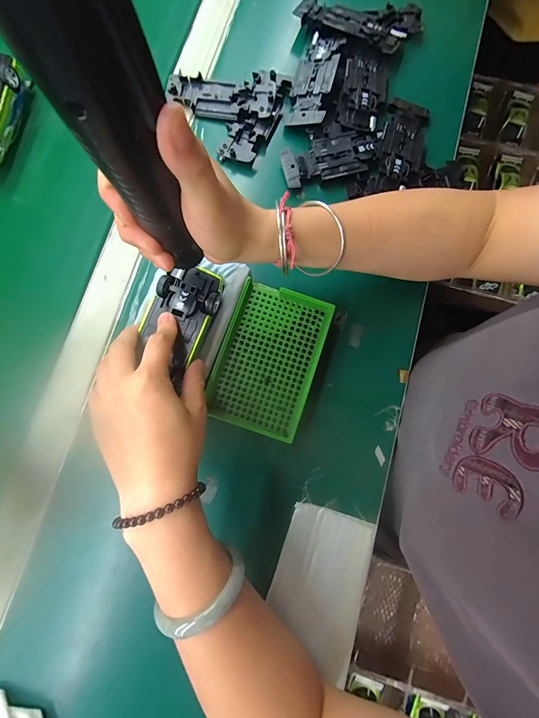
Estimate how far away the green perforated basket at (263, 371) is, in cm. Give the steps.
Edges: (291, 290), (245, 429)
True span ≈ 14.4 cm
Span in the image = √((291 - 245)² + (429 - 290)²) = 146 px
Focal length ≈ 320 px
Depth = focal length · true span / span in the image = 320 · 14.4 / 146 = 31.6 cm
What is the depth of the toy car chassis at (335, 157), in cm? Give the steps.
Edges: (281, 168), (378, 144)
True span ≈ 10.9 cm
Span in the image = √((378 - 281)² + (168 - 144)²) = 100 px
Depth = focal length · true span / span in the image = 320 · 10.9 / 100 = 34.9 cm
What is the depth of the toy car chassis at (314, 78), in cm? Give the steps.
Edges: (324, 35), (298, 127)
True span ≈ 10.7 cm
Span in the image = √((324 - 298)² + (127 - 35)²) = 96 px
Depth = focal length · true span / span in the image = 320 · 10.7 / 96 = 35.7 cm
